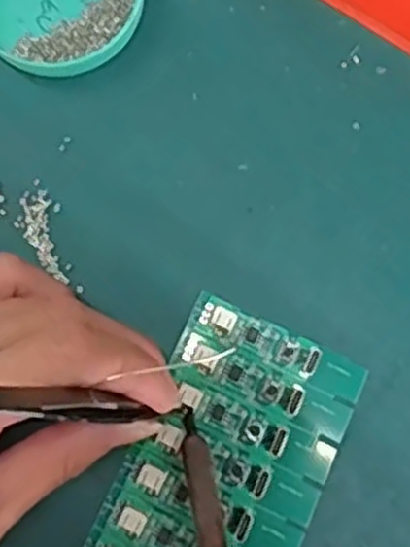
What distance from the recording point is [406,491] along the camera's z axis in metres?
0.262

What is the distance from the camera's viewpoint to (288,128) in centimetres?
28.1

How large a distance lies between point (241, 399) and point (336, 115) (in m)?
0.110

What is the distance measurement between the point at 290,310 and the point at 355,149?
6.5 centimetres

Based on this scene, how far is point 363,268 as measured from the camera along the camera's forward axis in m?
0.273

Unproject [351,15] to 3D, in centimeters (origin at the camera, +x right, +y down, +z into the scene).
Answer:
(5.7, -9.9, 28.0)

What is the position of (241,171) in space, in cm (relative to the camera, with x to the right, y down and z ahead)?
(1.4, -3.8, 27.8)

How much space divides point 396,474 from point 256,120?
0.435 feet

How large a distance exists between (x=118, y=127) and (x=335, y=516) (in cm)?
15.6

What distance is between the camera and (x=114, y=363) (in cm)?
21.4

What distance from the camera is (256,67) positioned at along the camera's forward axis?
0.937 ft

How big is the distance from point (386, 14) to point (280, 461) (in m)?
0.163

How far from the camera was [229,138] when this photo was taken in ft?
0.920

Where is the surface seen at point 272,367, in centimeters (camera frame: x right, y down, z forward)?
(2.3, 3.2, 26.8)

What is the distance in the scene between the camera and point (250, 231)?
275mm

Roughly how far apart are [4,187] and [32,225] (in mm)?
19

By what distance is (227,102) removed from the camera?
0.283m

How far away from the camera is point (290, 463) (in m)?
0.265
